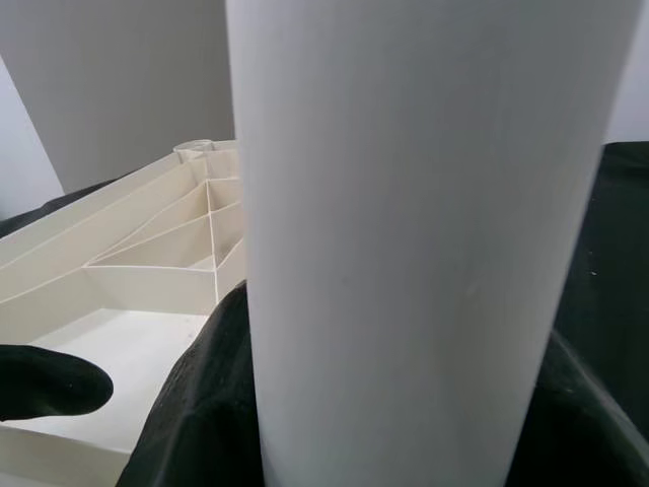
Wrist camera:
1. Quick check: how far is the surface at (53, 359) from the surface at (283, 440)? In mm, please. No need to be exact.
127
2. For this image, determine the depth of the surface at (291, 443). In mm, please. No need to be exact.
57
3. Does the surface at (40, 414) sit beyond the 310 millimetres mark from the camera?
nope
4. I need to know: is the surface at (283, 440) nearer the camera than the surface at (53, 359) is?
yep
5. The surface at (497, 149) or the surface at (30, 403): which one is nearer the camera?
surface at (497, 149)
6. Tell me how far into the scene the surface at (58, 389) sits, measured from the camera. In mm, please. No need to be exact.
144
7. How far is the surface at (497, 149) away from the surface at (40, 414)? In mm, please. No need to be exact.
170
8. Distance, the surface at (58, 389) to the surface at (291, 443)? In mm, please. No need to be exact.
127
